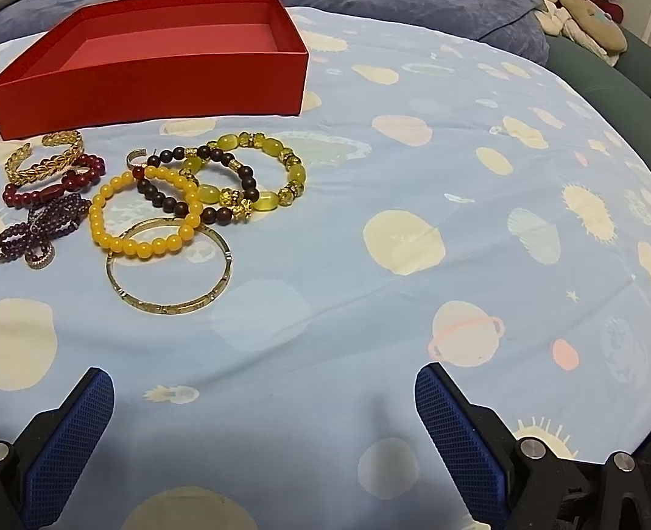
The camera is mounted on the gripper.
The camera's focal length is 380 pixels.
(1) ok so the spot at [563, 77] and the open empty red box at pixel [154, 58], which one is further away from the camera in this shot
Answer in JSON.
Solution: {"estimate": "spot at [563, 77]"}
(2) Please tell me the depth of the gold leaf cuff at pixel [44, 158] as seen from the camera. I need it in metres. Answer in JSON.
Solution: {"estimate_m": 0.198}
(3) Please tell me the depth of the spot at [421, 337] as seen from the camera. I need it in metres. Answer in JSON.
Solution: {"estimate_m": 0.164}
(4) Distance of the spot at [2, 311] from the lens, in metres? Answer in JSON.
Solution: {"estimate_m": 0.130}
(5) Camera-to-spot at [585, 350] range, in metres? Answer in JSON.
Solution: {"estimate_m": 0.174}
